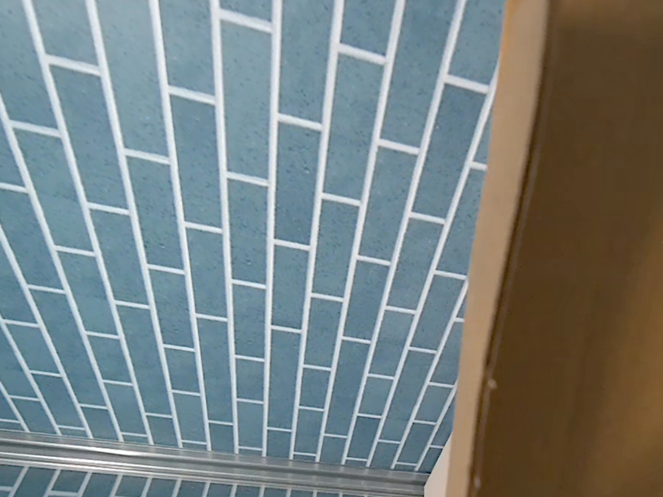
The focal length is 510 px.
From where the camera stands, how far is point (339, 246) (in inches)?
20.90

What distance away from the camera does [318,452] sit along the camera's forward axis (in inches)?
31.72

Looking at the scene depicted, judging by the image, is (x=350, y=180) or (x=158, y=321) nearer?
(x=350, y=180)

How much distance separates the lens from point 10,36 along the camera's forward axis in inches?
17.79

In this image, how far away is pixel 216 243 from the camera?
0.550 m

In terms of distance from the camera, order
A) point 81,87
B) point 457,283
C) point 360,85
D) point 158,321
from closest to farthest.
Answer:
point 360,85
point 81,87
point 457,283
point 158,321

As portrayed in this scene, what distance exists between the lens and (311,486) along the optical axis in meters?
0.811

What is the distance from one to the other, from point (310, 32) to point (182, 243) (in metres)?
0.244

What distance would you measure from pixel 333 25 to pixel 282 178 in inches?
5.33

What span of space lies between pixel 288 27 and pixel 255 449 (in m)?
0.606

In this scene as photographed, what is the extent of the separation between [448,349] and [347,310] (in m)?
0.136

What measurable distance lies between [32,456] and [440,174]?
72.7 centimetres

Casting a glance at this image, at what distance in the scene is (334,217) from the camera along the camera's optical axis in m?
0.508

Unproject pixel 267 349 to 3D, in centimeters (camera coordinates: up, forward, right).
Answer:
(-12.0, 64.9, -7.2)

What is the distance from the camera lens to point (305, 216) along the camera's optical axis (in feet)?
1.684

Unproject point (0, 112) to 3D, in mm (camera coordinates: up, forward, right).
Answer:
(94, 494, -251)

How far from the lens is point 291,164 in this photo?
1.573 feet

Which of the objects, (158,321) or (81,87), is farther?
(158,321)

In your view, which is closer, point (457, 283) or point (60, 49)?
point (60, 49)

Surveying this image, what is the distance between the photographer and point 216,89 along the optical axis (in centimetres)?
44.9

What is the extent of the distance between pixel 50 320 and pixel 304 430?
34.0 cm

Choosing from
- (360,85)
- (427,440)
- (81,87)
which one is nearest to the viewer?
(360,85)

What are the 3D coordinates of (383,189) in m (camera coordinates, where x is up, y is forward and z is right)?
(0.048, 0.480, 0.053)
